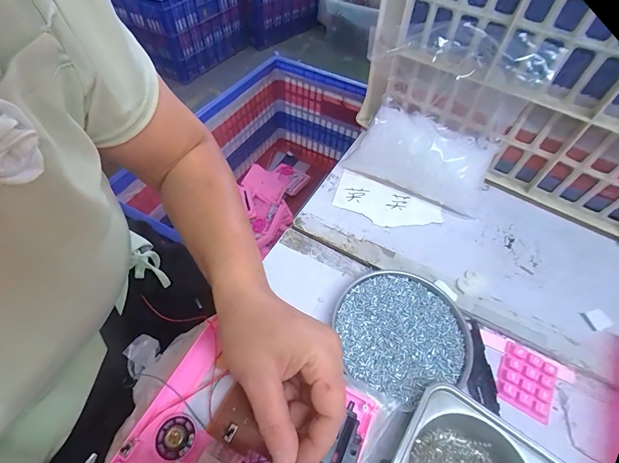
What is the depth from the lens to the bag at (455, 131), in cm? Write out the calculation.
Edges: (523, 32), (449, 210)
True size parallel to the image plane ≈ 24.8 cm
Apparent size = √((523 − 449)² + (210 − 32)²) = 193 px
Focal length ≈ 310 px
Distance = focal length × true size / apparent size = 310 × 24.8 / 193 = 39.8 cm
